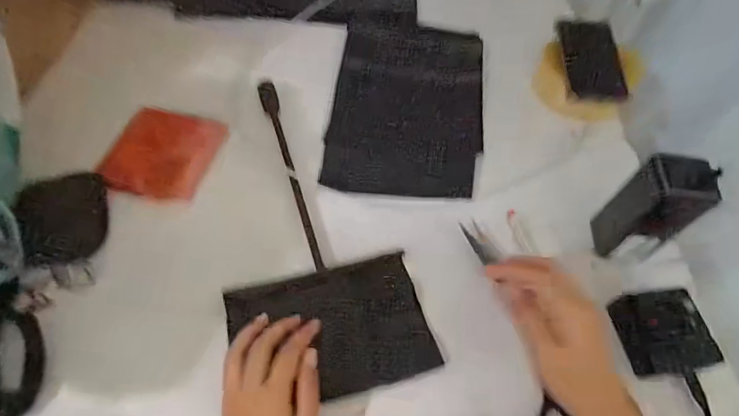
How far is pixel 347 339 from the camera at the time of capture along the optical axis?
16.27 inches

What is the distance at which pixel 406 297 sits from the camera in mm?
443

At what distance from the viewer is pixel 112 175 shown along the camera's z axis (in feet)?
1.595

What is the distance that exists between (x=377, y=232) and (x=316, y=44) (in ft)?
1.085

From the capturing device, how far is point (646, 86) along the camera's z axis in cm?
78.2

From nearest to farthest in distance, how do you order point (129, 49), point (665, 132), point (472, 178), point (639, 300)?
point (639, 300)
point (472, 178)
point (129, 49)
point (665, 132)

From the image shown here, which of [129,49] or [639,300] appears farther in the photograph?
[129,49]

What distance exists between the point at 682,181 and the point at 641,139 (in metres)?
0.470

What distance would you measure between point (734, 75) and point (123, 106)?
0.891 m

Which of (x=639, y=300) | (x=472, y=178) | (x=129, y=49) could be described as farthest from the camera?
(x=129, y=49)

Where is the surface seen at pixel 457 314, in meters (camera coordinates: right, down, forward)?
(0.088, 0.106, 0.428)

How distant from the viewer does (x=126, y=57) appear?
0.625 metres

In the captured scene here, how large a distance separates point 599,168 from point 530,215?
0.127 meters

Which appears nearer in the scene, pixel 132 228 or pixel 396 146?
pixel 132 228

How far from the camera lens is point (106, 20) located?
24.71 inches

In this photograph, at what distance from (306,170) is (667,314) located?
1.334ft

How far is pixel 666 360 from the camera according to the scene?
1.343ft

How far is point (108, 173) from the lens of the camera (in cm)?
48.6

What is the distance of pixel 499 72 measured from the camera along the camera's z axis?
0.634m

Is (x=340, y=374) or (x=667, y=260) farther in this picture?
(x=667, y=260)

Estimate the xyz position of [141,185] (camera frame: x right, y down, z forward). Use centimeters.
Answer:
(-25.7, -2.6, 48.5)

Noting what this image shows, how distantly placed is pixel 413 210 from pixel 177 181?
0.897ft

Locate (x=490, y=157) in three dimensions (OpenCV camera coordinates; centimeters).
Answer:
(15.6, -6.5, 55.6)
